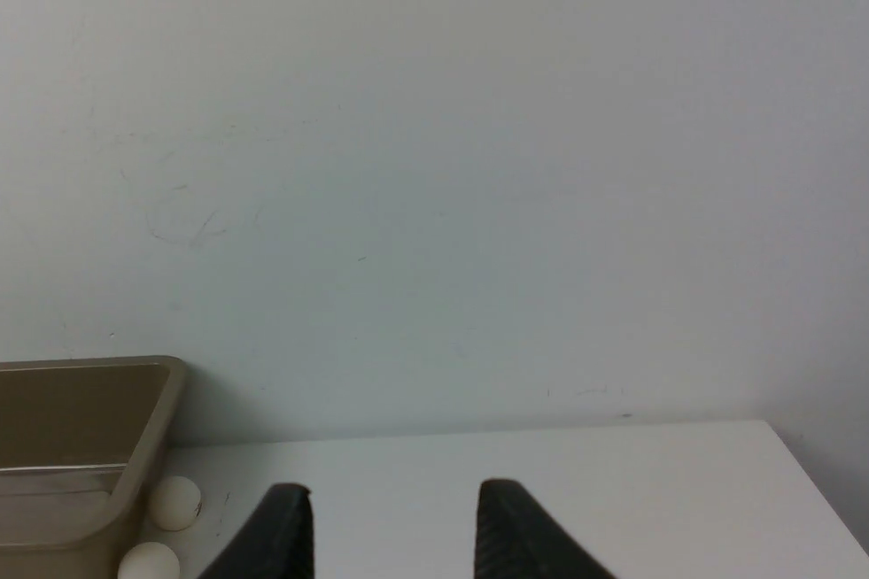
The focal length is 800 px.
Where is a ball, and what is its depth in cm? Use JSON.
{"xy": [151, 565], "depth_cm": 52.9}
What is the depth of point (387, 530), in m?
0.594
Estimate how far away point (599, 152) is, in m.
0.589
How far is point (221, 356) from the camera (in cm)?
67.5
